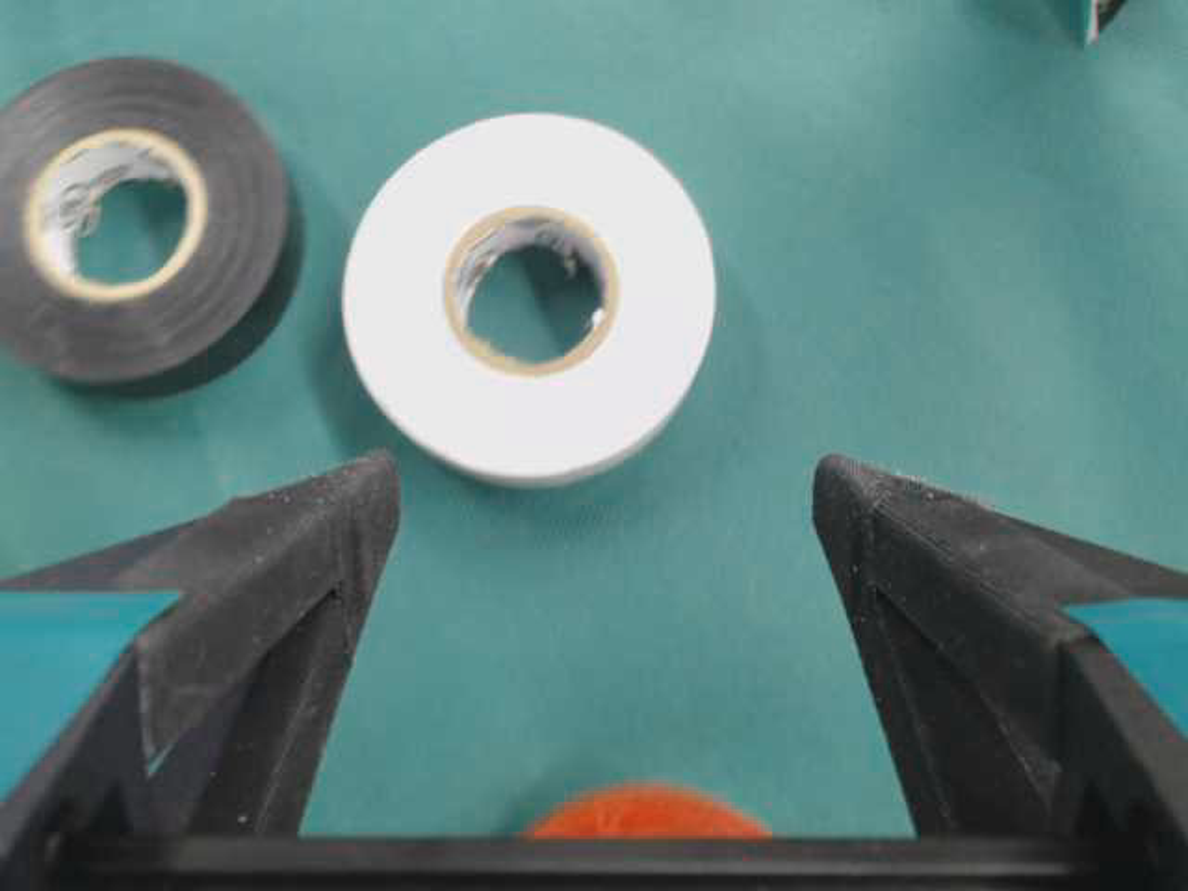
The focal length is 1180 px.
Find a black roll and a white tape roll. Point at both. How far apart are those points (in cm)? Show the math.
Black roll: pixel (88, 342), depth ≈ 24.0 cm
White tape roll: pixel (505, 184), depth ≈ 24.6 cm
Gap in the image plane ≈ 9.1 cm
Depth gap = 24.6 − 24.0 = 0.6 cm
Distance = √(gap in the image plane² + depth gap²) = √(9.1² + 0.6²) = 9.1 cm
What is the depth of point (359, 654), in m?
0.247
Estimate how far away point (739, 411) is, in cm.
25.7
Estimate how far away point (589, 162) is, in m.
0.246
